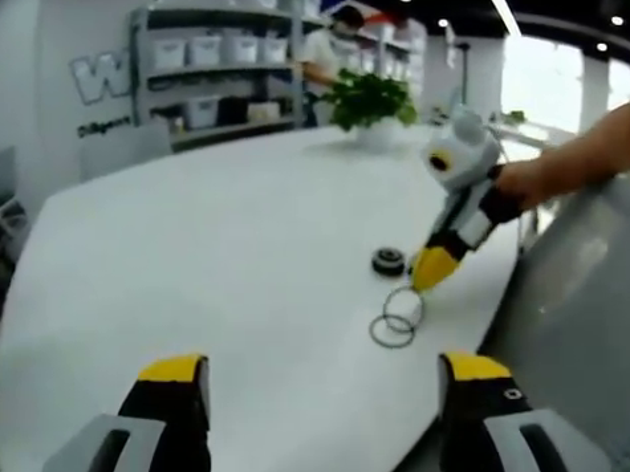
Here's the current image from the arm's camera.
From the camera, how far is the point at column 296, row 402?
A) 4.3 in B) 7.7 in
B) 7.7 in

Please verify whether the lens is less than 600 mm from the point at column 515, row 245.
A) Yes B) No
A) Yes

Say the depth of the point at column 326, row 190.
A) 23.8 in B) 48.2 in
A) 23.8 in

